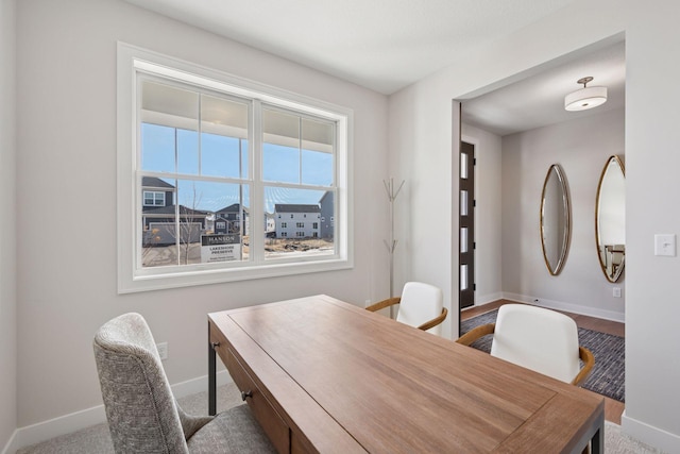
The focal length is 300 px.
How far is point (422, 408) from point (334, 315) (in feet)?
3.02

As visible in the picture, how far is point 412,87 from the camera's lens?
329 cm

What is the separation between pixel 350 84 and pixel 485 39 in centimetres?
133

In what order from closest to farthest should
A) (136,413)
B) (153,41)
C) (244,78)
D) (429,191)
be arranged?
(136,413) → (153,41) → (244,78) → (429,191)

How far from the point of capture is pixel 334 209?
10.8ft

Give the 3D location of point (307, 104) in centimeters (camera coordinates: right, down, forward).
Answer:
(-32, -119, 292)

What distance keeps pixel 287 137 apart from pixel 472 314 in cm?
353

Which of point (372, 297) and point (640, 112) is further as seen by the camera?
point (372, 297)

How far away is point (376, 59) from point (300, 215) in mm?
1649

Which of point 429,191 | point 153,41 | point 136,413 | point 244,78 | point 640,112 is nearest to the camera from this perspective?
point 136,413

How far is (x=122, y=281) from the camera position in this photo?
2.03 meters

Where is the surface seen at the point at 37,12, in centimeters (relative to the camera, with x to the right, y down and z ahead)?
(-182, -129, 179)

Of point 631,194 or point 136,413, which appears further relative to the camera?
point 631,194

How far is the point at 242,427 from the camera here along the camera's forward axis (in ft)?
3.74

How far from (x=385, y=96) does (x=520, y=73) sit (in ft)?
5.01

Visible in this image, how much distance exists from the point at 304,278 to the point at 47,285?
1.80 meters

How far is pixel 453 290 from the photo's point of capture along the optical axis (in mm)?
2879

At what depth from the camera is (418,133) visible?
10.6 ft

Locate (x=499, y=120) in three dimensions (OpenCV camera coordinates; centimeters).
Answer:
(234, -155, 437)

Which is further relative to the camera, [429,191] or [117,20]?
[429,191]

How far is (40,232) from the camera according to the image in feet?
5.93

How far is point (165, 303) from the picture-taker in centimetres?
220

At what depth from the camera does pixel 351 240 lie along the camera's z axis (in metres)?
3.21
